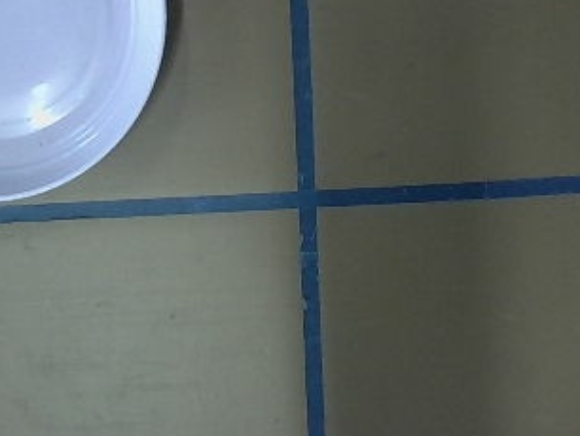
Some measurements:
Distance (the surface at <228, 315>, the surface at <419, 118>) ... 0.15 metres
distance camera to the surface at <228, 315> ... 0.50 metres
point-to-point distance the surface at <380, 402>–the surface at <71, 211> ... 0.21 metres
